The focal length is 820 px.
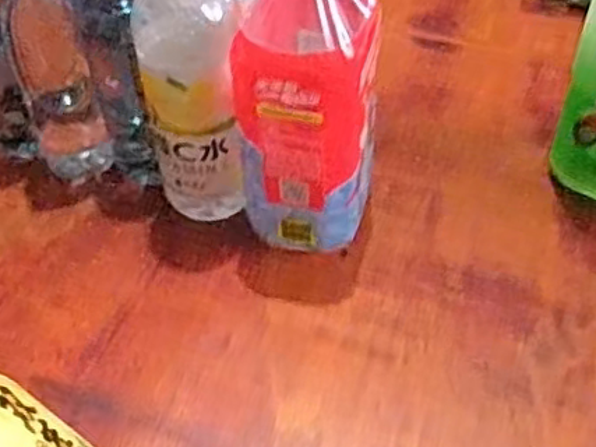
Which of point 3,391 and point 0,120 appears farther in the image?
point 0,120

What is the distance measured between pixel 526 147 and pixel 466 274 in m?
0.131

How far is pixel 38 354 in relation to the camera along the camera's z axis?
1.626 feet

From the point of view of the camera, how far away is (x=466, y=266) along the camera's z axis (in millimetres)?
537

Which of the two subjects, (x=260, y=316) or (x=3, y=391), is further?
(x=260, y=316)

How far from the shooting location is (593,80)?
1.650 feet

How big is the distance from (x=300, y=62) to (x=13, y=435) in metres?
0.257

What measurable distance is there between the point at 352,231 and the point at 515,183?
127 millimetres

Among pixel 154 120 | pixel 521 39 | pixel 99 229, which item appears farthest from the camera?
pixel 521 39

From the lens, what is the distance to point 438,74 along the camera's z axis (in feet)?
2.169

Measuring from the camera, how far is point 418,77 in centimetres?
65.9

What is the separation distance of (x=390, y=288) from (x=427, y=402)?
8.2 centimetres

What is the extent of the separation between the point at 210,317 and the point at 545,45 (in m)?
0.370

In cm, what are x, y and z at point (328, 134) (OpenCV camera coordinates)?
(1.7, -5.1, 46.8)

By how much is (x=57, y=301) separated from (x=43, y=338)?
2.9 centimetres

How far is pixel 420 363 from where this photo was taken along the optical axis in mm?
490

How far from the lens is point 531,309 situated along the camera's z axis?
1.685ft

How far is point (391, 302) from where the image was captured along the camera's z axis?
520 mm

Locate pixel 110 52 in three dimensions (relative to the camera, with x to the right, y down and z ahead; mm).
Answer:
(-127, -116, 546)

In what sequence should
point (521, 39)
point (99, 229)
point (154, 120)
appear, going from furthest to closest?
point (521, 39) > point (99, 229) > point (154, 120)

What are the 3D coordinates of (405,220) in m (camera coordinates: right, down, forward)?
(0.073, -0.003, 0.565)

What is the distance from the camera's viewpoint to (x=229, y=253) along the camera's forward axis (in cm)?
55.2

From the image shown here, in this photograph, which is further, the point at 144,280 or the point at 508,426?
the point at 144,280
